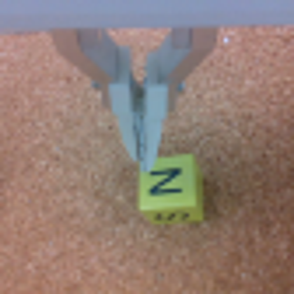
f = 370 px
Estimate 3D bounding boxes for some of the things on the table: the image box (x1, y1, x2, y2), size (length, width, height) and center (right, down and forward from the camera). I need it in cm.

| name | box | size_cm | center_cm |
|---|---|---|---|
| yellow letter cube | [136, 154, 203, 224] | [3.5, 3.3, 3.4] | [1.7, 2.8, 23.1] |

